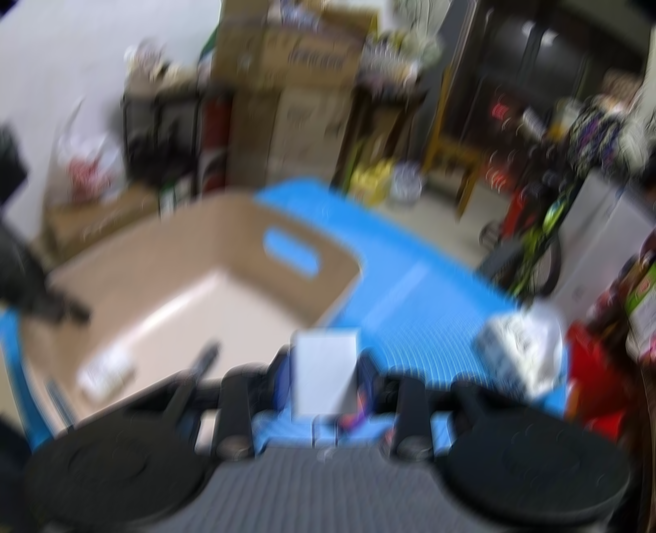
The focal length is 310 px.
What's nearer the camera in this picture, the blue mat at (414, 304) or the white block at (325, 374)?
The white block
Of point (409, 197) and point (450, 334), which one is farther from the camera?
Point (409, 197)
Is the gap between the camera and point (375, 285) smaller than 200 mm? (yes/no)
No
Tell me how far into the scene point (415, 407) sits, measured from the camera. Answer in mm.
75 mm
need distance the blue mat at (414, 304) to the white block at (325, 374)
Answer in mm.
362 mm
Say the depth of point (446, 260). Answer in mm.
574 mm
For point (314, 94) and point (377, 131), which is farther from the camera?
Point (377, 131)
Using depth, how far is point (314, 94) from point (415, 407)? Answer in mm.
1090 mm
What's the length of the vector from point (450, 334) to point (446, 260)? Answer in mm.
199 mm
